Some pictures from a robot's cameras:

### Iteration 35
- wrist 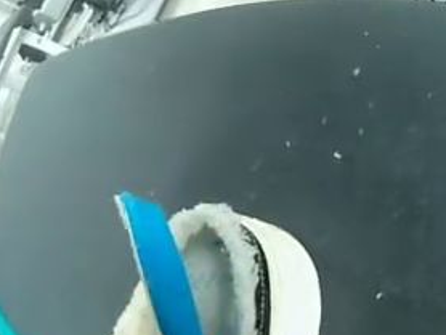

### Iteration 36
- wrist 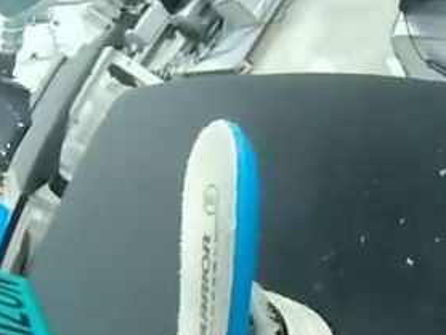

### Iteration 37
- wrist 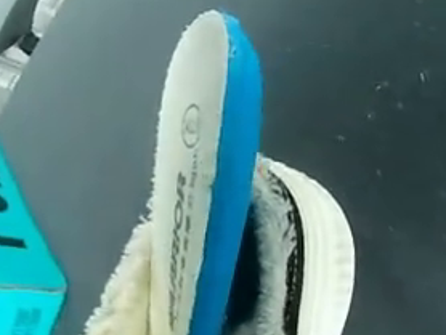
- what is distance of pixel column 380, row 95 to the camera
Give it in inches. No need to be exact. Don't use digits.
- Six inches.
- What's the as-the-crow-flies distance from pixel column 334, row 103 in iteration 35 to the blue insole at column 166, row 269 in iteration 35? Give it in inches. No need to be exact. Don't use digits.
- Five inches.
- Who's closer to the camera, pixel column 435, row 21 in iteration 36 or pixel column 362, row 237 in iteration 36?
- Pixel column 362, row 237 in iteration 36.
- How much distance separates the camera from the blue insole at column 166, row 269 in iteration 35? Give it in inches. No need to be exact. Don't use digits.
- Four inches.
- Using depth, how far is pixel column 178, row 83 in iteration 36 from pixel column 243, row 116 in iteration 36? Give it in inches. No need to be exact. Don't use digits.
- Seven inches.
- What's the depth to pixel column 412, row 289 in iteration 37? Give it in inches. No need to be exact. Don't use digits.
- Five inches.
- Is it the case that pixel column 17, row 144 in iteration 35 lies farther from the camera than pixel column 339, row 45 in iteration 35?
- Yes.
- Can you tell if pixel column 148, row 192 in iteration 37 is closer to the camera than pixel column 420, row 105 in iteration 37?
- No.
